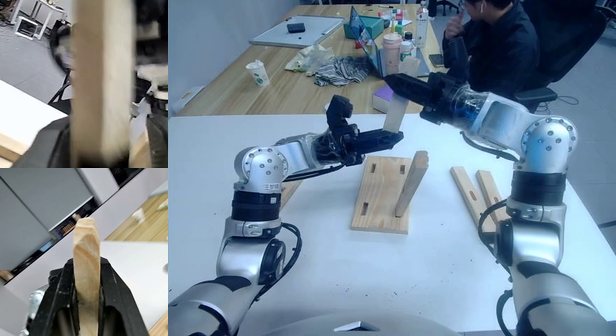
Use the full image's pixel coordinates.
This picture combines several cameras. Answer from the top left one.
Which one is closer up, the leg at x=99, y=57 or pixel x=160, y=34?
the leg at x=99, y=57

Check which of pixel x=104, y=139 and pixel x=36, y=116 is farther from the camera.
The more distant is pixel x=36, y=116.

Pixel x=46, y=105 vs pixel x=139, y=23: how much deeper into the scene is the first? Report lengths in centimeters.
Close to 49.8 cm.

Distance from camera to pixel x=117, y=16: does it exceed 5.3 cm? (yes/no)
yes

